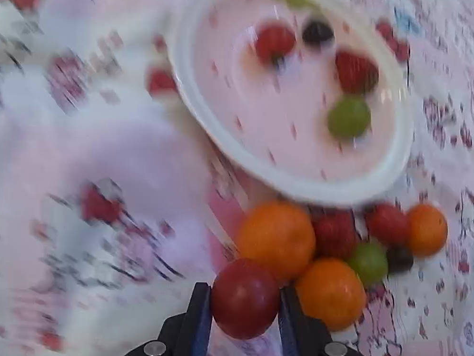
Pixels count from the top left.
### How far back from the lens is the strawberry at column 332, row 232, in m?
0.165 m

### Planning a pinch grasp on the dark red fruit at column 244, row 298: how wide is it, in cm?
2.8 cm

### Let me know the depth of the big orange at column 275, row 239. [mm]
149 mm

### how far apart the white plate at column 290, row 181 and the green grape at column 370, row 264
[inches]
2.9 in

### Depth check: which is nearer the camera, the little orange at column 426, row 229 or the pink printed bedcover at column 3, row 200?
the pink printed bedcover

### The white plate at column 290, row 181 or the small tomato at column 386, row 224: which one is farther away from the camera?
the small tomato

